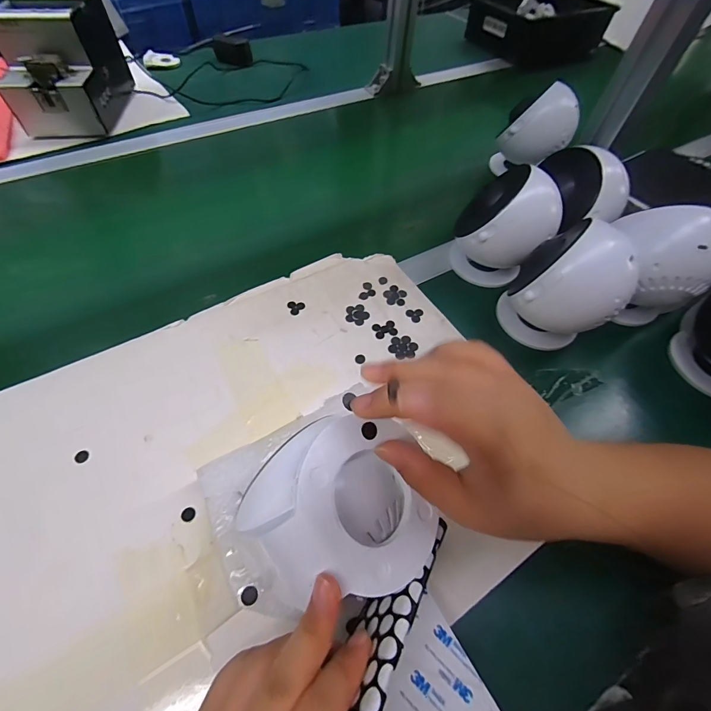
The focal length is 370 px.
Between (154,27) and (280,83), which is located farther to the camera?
(154,27)

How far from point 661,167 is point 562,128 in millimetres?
189

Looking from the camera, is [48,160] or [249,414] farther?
[48,160]

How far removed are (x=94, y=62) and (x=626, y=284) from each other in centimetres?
77.9

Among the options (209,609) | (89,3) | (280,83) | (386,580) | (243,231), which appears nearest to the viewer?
(386,580)

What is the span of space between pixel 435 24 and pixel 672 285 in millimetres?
1235

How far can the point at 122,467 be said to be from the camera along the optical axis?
317 mm

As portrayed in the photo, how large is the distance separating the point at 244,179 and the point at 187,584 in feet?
3.752

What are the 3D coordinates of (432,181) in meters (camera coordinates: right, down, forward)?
(0.353, -0.817, 1.682)

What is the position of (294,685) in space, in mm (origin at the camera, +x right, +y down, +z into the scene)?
(-25, 130, 158)

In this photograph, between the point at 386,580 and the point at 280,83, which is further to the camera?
the point at 280,83

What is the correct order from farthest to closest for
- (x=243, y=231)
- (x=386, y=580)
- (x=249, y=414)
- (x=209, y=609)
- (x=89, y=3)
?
(x=243, y=231) > (x=89, y=3) > (x=249, y=414) > (x=209, y=609) > (x=386, y=580)

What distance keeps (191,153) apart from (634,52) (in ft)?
3.477

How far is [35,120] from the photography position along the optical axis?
54.4 cm

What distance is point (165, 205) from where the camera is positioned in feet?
3.687

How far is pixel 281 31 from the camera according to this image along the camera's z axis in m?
0.919

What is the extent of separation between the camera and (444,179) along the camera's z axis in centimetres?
164.5

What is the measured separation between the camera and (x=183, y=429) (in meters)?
0.334

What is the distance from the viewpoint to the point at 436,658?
0.250 meters

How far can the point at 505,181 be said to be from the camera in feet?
1.255

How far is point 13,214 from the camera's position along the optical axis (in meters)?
0.955

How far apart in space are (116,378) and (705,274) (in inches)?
21.82

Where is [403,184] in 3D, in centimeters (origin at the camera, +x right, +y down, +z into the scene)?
(22.6, -84.4, 176.6)
